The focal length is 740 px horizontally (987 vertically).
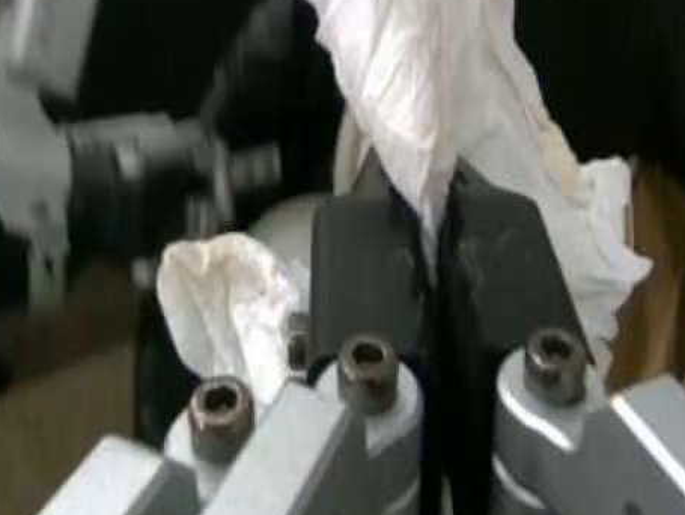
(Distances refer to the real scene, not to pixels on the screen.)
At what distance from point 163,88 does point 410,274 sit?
52.6cm

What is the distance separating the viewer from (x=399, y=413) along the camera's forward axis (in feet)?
0.305

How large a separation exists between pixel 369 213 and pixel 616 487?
0.171 ft

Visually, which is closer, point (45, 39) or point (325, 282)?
point (325, 282)

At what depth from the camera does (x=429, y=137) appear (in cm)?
11.7

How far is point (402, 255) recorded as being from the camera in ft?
0.365

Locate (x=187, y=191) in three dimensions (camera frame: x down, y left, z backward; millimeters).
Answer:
(-21, 66, -313)

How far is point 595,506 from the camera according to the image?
83mm

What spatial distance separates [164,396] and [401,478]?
0.238 metres

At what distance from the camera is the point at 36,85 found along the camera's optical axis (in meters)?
0.284

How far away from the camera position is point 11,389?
792 millimetres

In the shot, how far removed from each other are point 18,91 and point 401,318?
23.0 centimetres

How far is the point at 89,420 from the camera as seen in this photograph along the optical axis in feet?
2.442

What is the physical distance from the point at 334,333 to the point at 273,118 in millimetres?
263

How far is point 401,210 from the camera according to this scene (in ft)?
0.390

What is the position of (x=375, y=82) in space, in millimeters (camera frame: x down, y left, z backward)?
(-21, -5, -118)

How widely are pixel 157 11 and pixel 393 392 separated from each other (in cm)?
51.6

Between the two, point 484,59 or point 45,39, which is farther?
point 45,39

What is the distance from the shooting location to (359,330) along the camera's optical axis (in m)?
0.100

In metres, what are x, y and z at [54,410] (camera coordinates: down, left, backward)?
(0.117, 0.295, -0.764)
